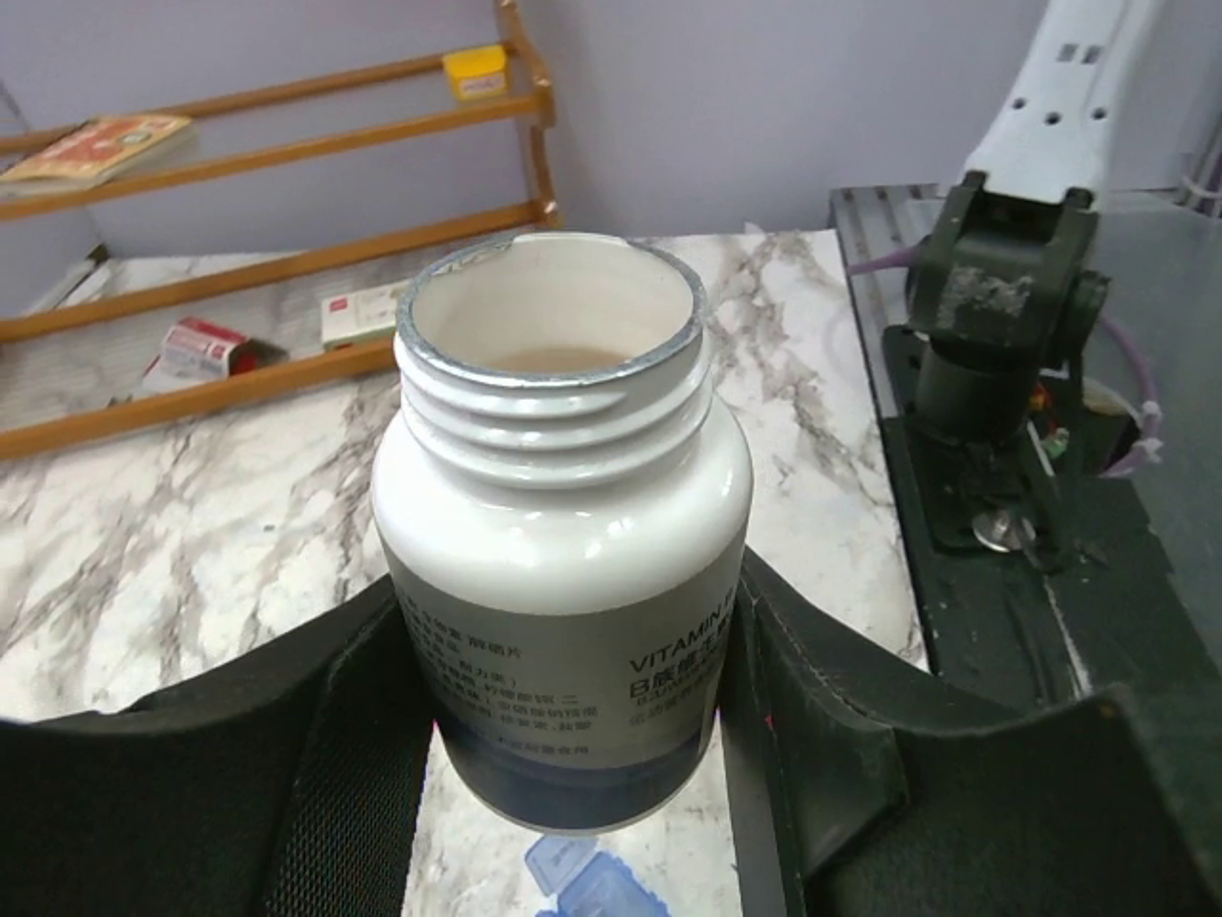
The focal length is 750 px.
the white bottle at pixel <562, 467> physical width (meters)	0.047
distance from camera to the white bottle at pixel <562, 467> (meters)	0.079
